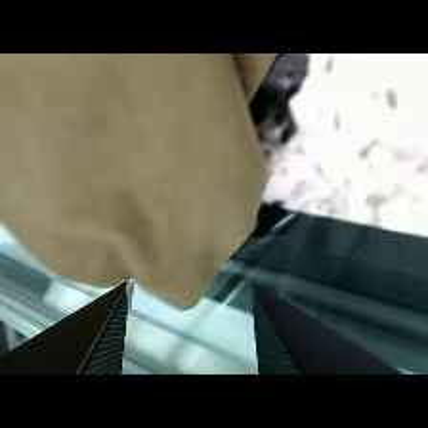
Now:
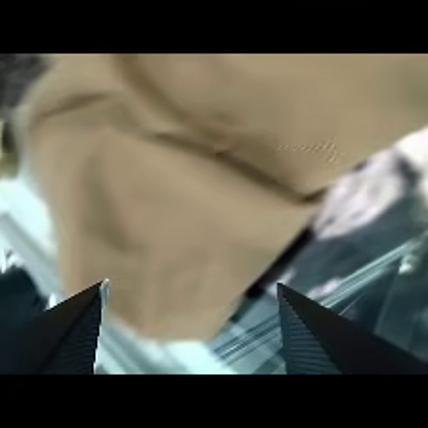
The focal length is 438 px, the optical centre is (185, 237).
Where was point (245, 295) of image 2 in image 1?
moved
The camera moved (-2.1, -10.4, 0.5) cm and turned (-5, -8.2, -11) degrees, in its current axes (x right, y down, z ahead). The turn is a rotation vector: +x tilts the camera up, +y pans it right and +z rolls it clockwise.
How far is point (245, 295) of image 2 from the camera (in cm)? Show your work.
Same point in image 1: it moved, so can't triangulate
Depth by eye: about 34.0 cm
